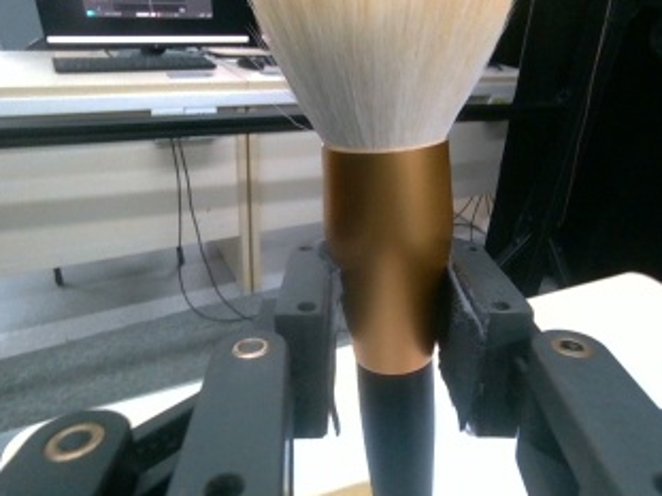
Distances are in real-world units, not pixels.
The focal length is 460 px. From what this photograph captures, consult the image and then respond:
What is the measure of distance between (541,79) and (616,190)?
0.418m

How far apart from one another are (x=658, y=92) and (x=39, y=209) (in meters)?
1.698

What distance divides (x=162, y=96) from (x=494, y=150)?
4.288 feet

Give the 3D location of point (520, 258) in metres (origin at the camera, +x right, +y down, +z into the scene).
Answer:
(0.667, 0.037, 1.606)

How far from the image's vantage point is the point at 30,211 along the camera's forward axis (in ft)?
4.010

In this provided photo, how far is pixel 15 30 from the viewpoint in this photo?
4.618ft

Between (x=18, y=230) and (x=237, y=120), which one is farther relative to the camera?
(x=18, y=230)

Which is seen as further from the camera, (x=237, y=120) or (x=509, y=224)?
(x=509, y=224)

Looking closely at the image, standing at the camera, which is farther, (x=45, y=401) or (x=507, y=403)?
(x=45, y=401)

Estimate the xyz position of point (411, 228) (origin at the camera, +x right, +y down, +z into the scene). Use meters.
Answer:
(0.015, -0.004, 0.084)

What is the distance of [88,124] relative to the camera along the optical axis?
0.851m

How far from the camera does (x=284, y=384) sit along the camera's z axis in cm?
6.2

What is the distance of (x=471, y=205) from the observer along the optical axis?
2134 mm

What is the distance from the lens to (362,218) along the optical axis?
8.4cm

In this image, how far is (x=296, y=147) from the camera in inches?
59.18

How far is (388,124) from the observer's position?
78 mm

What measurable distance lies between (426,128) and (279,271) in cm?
176.3
